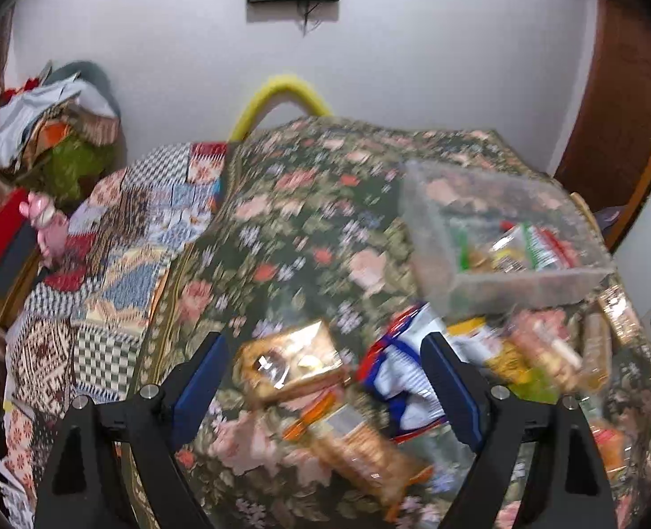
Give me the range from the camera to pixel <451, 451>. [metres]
Its depth is about 0.157 m.
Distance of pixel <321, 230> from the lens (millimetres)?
300 mm from the camera.
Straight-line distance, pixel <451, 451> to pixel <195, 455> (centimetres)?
They're about 19.8 cm apart.
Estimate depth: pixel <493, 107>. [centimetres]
Around 125.5 cm.
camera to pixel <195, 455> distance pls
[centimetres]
Somewhere near 16.0 cm.
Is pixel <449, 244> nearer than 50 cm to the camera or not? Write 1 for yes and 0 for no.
1
